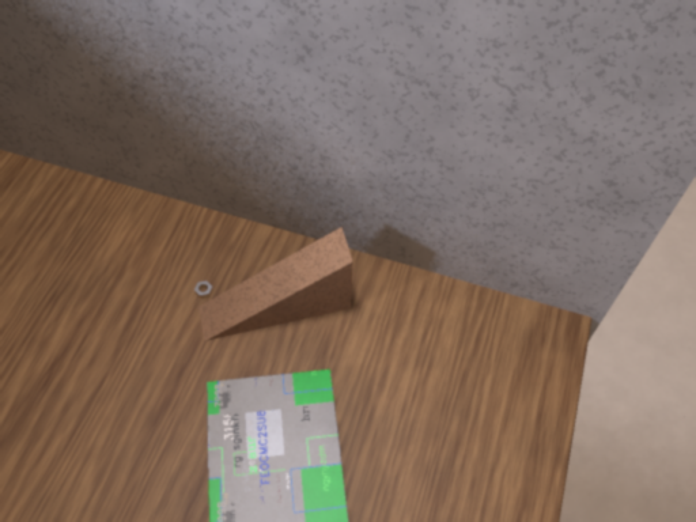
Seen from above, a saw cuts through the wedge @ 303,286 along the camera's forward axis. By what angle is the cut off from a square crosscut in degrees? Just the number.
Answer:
15
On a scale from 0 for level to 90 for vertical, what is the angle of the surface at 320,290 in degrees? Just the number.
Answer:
90
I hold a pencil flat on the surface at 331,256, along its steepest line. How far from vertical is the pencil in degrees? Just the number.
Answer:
60
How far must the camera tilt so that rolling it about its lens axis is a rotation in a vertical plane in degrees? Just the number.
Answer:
56
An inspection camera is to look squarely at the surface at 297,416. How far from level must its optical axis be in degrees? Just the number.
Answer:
90
